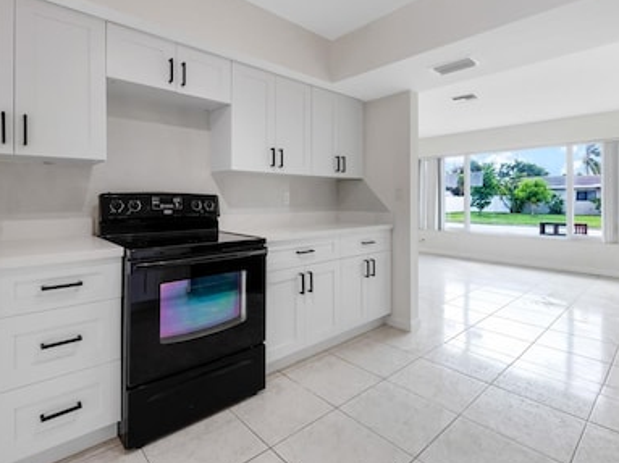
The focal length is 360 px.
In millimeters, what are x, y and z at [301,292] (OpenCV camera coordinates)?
(-79, 425, 2668)

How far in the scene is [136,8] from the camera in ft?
6.00

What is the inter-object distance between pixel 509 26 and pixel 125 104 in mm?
2430

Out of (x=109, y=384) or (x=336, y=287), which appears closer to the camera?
(x=109, y=384)

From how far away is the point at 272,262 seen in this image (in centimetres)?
246

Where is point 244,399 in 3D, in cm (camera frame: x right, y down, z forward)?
(-41, 100, 228)

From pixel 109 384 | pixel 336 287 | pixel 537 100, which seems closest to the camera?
pixel 109 384

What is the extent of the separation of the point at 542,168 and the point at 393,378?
572 centimetres

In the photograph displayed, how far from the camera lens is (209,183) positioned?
275 centimetres

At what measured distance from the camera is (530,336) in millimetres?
3372

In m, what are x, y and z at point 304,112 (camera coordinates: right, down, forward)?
(-0.06, -1.05, 3.01)

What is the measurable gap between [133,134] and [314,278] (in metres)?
1.65

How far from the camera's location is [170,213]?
240cm

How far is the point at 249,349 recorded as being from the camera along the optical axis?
7.43 ft

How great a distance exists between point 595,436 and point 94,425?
2.51 metres

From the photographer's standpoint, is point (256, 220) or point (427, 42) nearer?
point (427, 42)

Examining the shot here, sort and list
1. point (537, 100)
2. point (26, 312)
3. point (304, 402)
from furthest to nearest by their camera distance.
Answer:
point (537, 100) → point (304, 402) → point (26, 312)

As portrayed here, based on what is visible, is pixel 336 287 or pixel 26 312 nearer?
pixel 26 312

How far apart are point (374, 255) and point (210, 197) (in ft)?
5.02

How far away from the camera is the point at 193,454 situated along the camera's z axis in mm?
1813

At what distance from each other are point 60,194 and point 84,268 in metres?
0.73

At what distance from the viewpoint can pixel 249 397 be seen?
2303mm

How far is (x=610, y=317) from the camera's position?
12.9 ft
